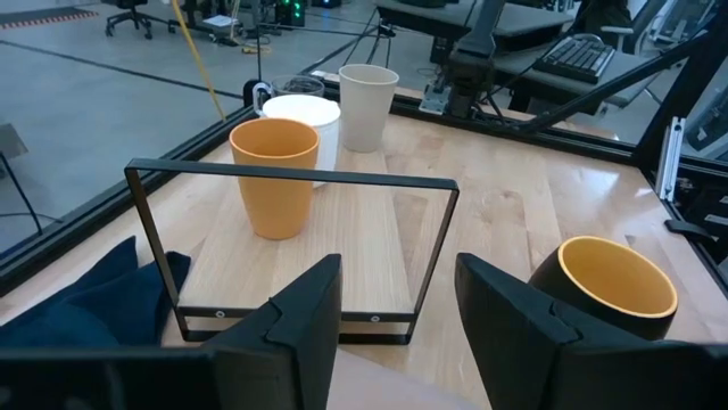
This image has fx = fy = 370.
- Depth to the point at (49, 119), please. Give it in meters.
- 2.497 m
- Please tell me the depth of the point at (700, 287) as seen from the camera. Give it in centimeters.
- 45.5 cm
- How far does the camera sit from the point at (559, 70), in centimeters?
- 94.0 cm
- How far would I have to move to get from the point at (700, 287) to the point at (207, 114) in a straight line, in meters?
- 3.015 m
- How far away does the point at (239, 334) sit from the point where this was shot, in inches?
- 2.4 in
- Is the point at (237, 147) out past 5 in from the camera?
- Yes
